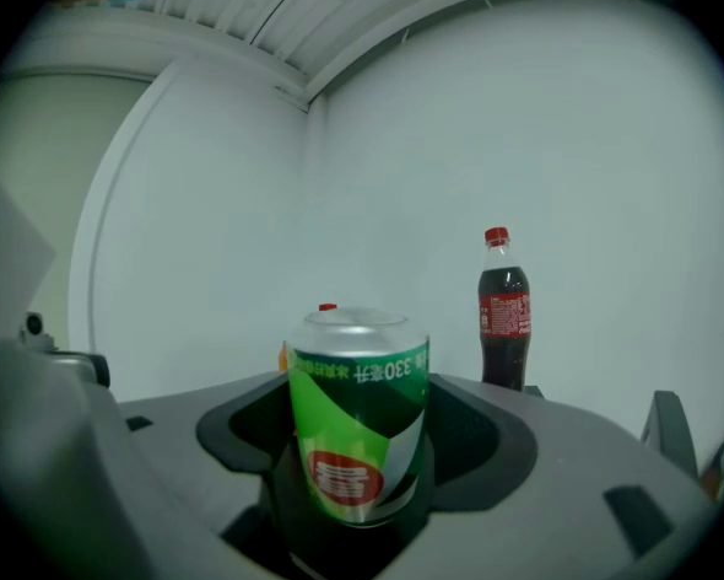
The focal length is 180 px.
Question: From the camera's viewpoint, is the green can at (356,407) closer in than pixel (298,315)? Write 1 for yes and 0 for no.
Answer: 1

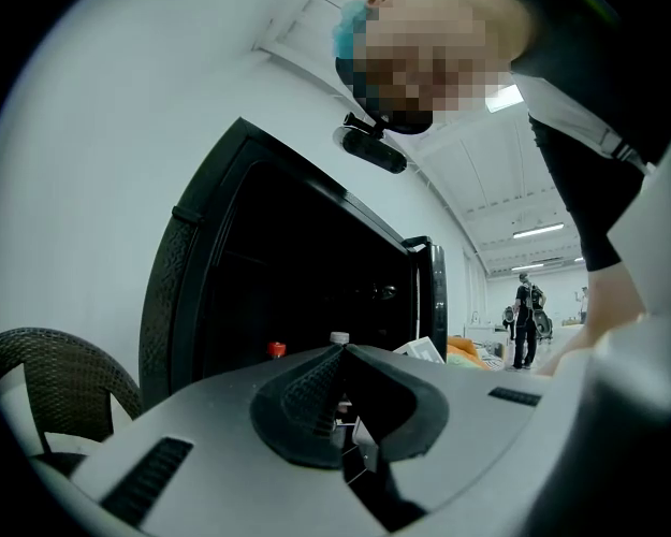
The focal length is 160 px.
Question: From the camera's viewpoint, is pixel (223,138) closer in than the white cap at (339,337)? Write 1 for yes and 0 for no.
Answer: 1

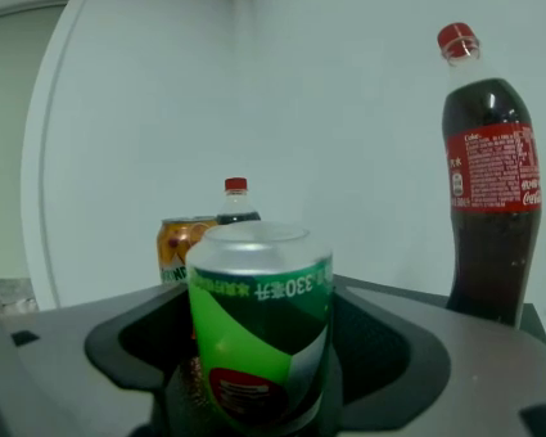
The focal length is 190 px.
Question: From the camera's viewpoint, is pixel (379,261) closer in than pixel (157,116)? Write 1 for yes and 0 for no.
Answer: 1

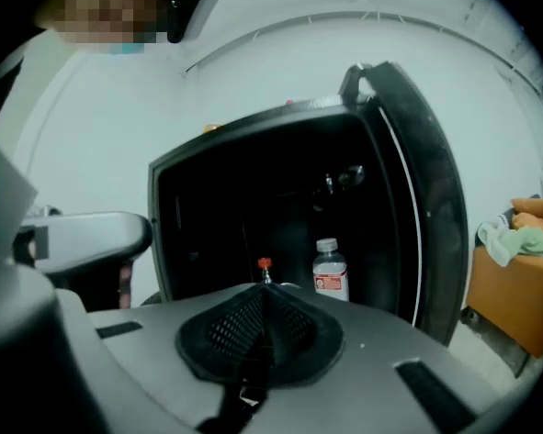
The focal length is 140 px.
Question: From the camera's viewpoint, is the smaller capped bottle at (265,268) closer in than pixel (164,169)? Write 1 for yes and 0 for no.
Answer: 0

